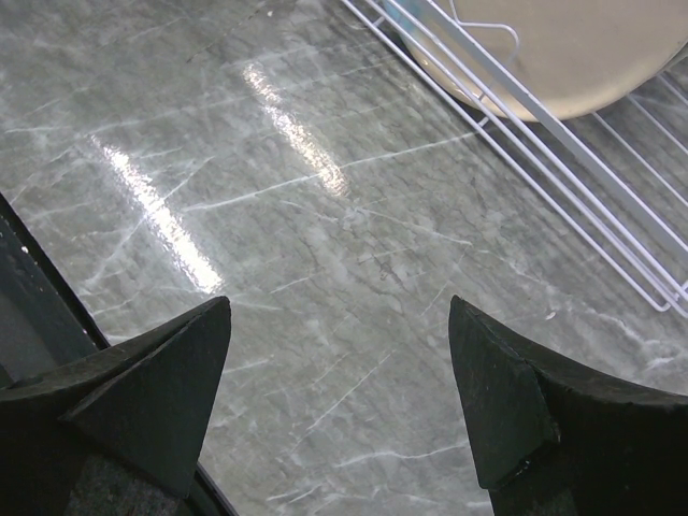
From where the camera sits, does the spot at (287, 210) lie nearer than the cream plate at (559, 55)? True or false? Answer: false
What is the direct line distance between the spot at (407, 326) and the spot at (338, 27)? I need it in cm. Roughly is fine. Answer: I'd say 25 centimetres.
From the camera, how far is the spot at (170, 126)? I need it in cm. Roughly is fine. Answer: It's 33 centimetres away.
